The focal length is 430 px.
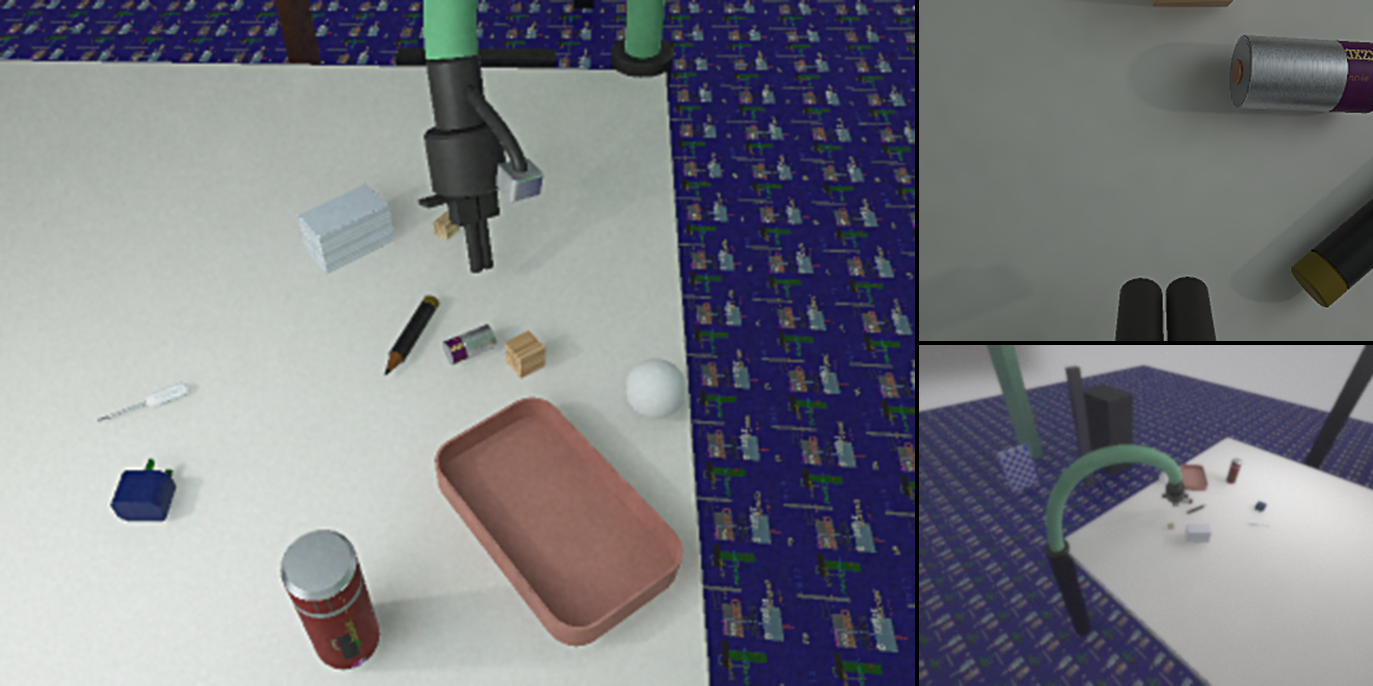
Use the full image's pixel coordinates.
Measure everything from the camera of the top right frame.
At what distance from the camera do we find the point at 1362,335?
0.176 m

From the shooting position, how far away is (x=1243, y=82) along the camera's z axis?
5.74 inches

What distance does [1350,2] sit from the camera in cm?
16.6

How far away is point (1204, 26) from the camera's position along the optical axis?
6.36 inches

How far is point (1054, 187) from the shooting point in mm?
161

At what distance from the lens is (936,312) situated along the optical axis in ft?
0.524

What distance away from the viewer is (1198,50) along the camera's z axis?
16.2 cm
